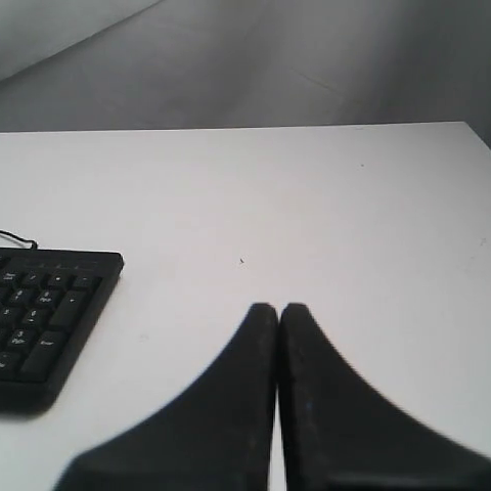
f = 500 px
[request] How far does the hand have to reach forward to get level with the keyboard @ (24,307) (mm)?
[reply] Approx. 197 millimeters.
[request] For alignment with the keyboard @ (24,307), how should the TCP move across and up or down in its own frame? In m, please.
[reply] 0.164 meters left, 0.095 meters down.
